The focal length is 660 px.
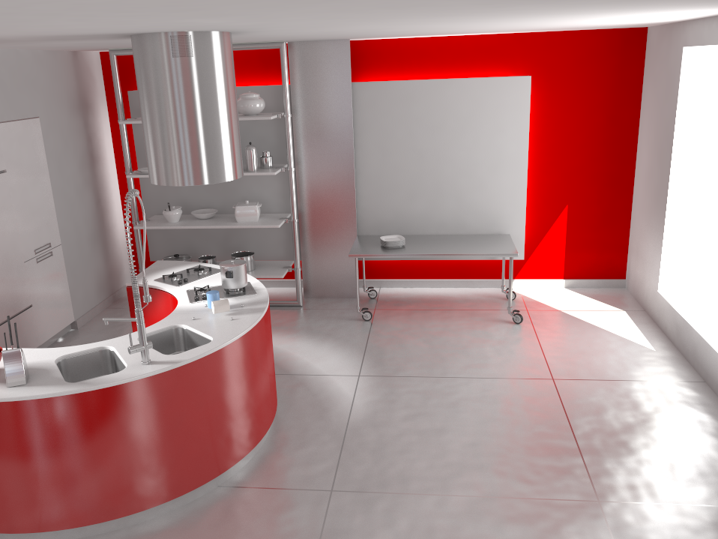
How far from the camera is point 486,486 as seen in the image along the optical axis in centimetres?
386

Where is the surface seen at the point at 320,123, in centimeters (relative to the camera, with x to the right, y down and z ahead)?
(-38, -144, 656)

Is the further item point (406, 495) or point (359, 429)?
point (359, 429)

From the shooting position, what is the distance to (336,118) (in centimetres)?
652

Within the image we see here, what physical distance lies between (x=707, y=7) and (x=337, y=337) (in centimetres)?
376

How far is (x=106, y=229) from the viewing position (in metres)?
7.07

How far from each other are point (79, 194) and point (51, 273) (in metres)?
0.92

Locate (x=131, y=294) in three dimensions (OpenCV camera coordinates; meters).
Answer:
(-1.70, 0.18, 4.94)

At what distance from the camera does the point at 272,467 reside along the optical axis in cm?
411

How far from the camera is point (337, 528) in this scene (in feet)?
11.7

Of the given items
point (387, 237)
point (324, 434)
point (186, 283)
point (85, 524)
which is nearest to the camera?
point (85, 524)

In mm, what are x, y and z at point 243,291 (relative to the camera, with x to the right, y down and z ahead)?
(-809, 152, 4634)

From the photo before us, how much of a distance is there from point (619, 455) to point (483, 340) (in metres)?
1.90

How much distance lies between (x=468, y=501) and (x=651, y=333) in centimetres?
300

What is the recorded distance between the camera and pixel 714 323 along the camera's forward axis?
530 cm

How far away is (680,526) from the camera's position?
11.4ft

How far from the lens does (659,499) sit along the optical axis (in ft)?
12.1

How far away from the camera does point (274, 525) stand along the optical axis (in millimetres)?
3587

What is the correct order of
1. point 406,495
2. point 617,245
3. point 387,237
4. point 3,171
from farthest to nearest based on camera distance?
point 617,245 → point 387,237 → point 3,171 → point 406,495

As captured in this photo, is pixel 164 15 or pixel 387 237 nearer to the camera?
pixel 164 15

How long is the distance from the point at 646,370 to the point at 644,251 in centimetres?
165

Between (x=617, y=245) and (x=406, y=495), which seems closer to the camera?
(x=406, y=495)

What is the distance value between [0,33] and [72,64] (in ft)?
10.0
